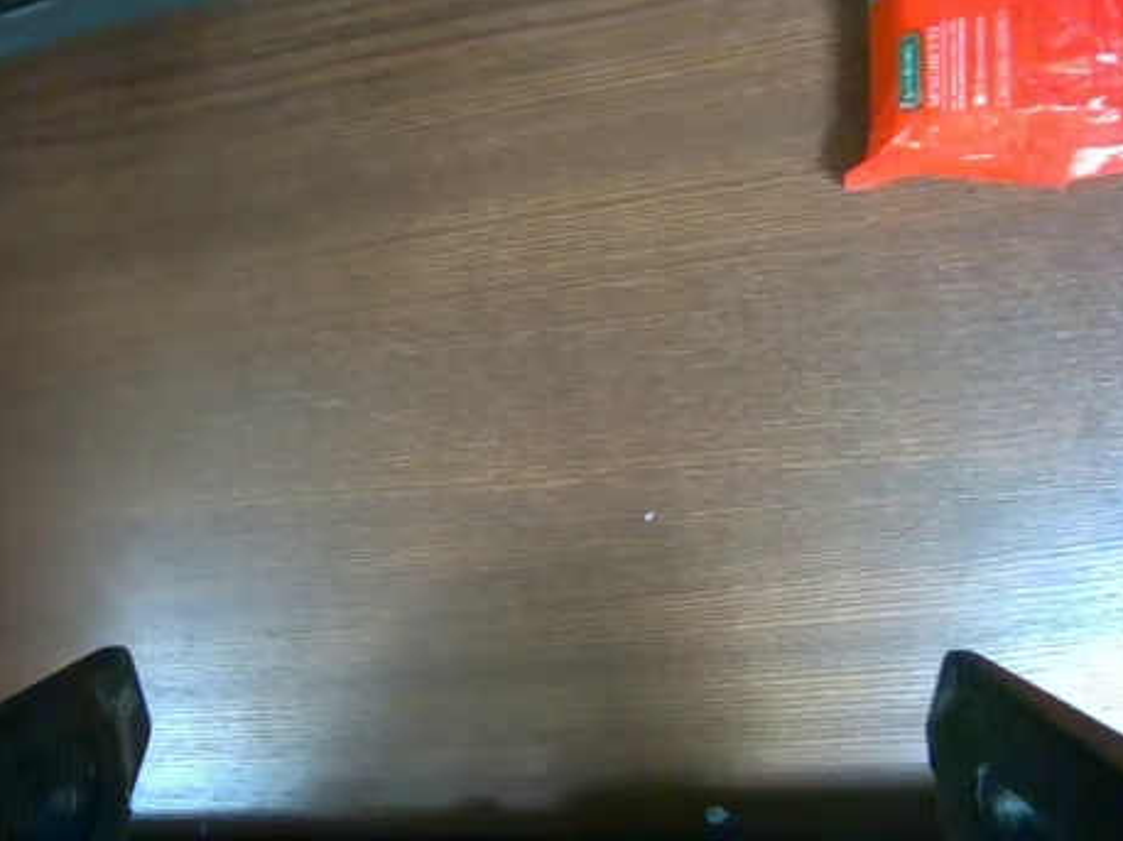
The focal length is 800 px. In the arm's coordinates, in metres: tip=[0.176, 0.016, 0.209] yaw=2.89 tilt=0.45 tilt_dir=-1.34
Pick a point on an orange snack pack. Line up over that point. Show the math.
Orange snack pack: pixel (1018, 40)
Spot straight below the gripper: (666, 469)
Offset right in the image ≈ 0.109 m
Offset up in the image ≈ 0.142 m
Image right, in the arm's axes = (cos(yaw), sin(yaw)) = (cos(2.89), sin(2.89)) = (-0.969, 0.249)
Image up, in the arm's axes = (-sin(yaw), cos(yaw)) = (-0.249, -0.969)
Move = offset right * image right + offset up * image up = 0.109 * (-0.969, 0.249) + 0.142 * (-0.249, -0.969) = (-0.141, -0.110) m
New position = tip + move = (0.176, 0.016) + (-0.141, -0.110) = (0.035, -0.094) m
Distance to move = sqrt((-0.141)^2 + (-0.110)^2) = 0.179 m
Lined up before the move (within 0.02 m)? 0.179 >= 0.02, so no
